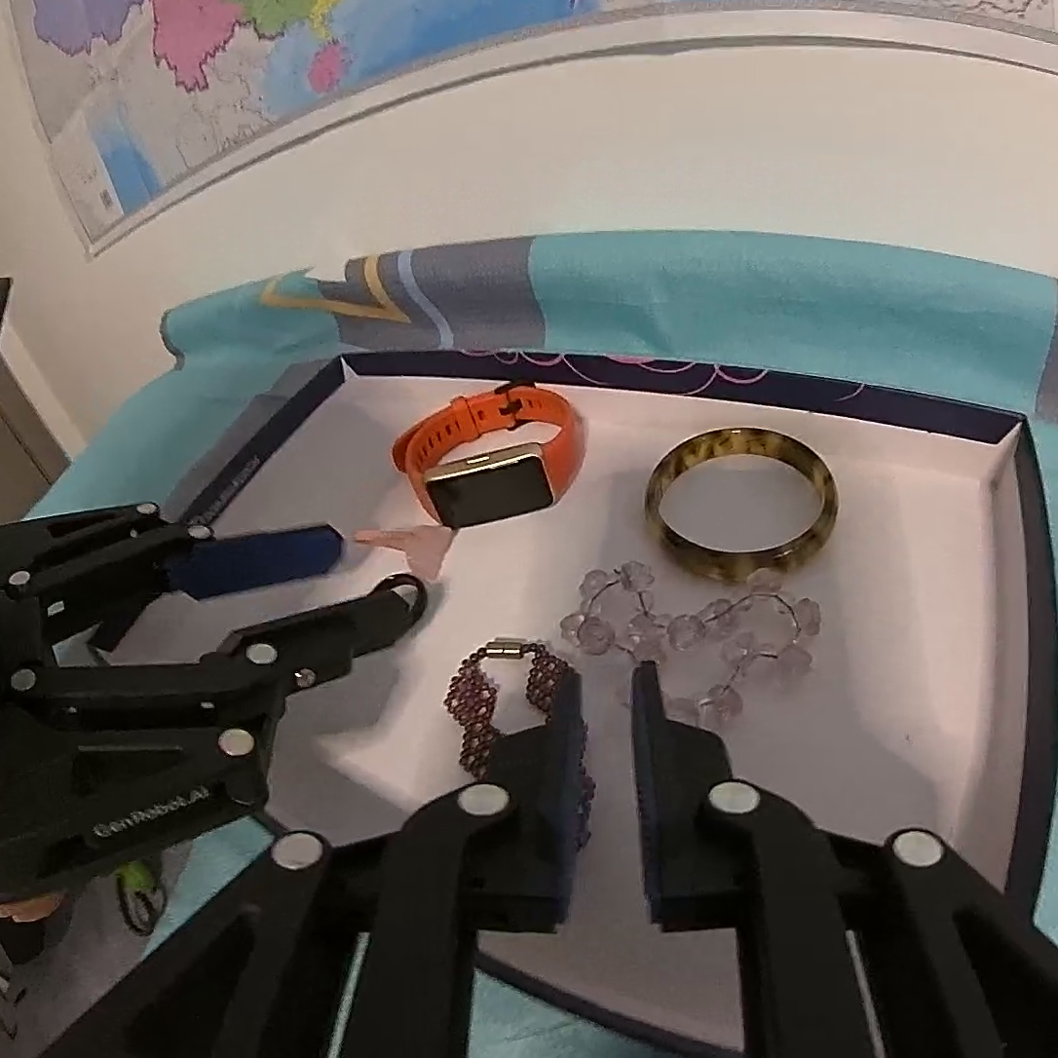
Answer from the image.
I'm curious how wide the orange watch @ (471,491) is.
[1] 0.06 m [2] 0.15 m [3] 0.04 m [4] 0.10 m
=> [1]
From where this photo was taken, how far away is the orange watch @ (471,491)?
[1] 0.39 m [2] 0.20 m
=> [2]
